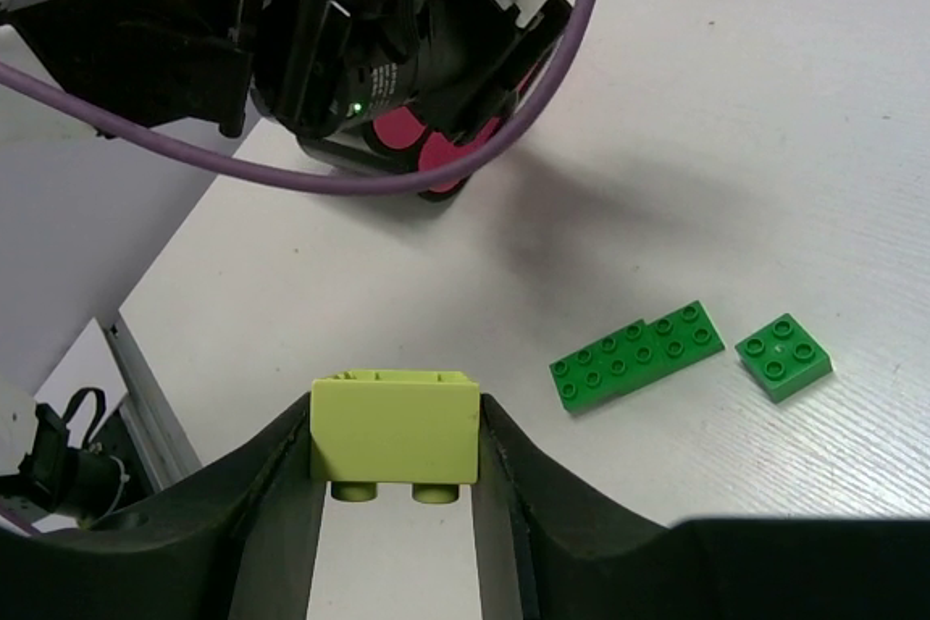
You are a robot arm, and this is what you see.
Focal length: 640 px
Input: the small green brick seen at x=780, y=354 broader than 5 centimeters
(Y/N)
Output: N
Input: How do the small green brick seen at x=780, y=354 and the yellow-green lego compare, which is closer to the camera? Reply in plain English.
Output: The yellow-green lego sits closer.
